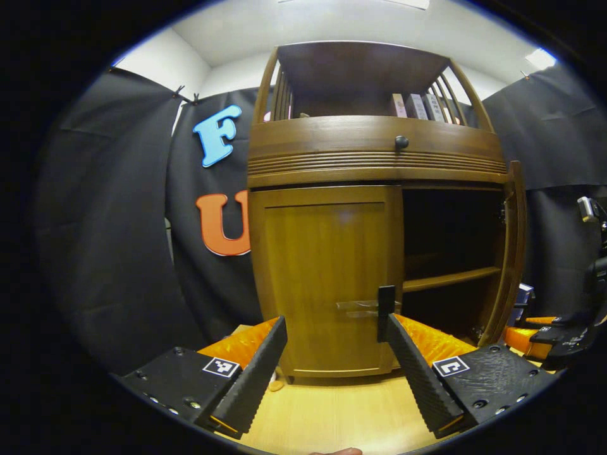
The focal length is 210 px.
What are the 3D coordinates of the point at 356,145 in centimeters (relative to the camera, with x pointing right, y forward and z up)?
(8.0, 29.5, 15.3)

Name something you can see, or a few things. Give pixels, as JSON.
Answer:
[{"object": "light wood tabletop", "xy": [344, 417]}]

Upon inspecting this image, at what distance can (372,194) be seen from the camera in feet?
0.99

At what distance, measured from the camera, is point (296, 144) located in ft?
1.00

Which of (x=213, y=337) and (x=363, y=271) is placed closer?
(x=363, y=271)

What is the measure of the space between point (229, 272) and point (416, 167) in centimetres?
78.4

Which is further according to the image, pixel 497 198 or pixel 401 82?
pixel 401 82

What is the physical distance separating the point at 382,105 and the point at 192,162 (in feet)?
2.78

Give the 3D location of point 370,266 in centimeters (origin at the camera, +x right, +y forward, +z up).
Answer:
(11.2, 32.2, -7.6)

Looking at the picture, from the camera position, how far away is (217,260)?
789 mm

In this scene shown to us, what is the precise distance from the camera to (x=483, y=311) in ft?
1.05

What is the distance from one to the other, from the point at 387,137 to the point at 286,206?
214mm

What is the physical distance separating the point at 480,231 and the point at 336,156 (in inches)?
16.60

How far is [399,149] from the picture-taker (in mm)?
288

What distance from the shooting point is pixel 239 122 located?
0.77 meters

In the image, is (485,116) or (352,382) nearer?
(485,116)

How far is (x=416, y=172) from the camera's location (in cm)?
28.1

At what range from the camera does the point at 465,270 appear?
323mm
